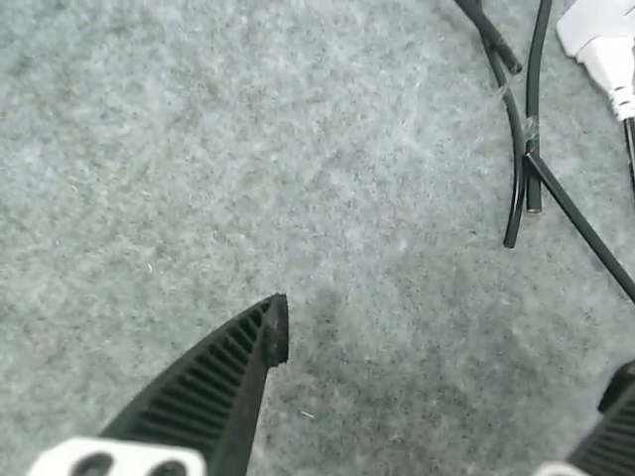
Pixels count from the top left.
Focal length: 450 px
Input: I need to know if the surface at 460,324 is closer than 71 mm to the camera. Reply YES or NO.
Output: NO
Input: Hey, which is nearer the camera, the surface at 597,40 or the surface at 43,322?
Output: surface at 43,322
Input: Report the depth value at the surface at 496,91. Use mm. Leave out the unit.
Output: 192
Input: Which of these is closer to the viewer: the surface at 53,152 or the surface at 547,177?
Output: surface at 53,152
